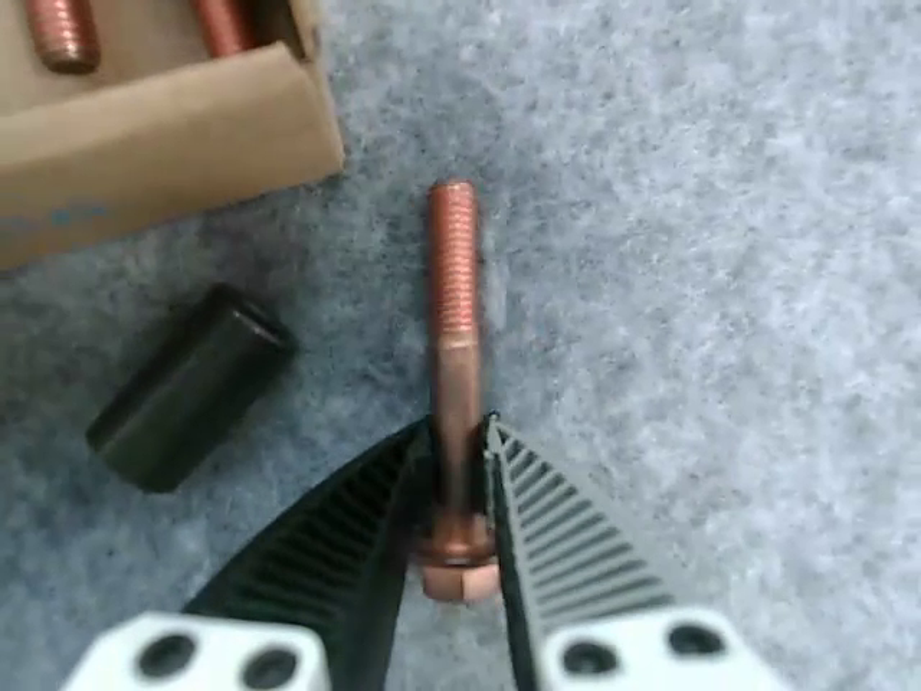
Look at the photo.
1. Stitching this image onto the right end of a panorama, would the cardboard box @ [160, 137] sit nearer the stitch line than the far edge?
Yes.
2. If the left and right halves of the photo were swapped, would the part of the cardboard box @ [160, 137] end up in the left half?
No.
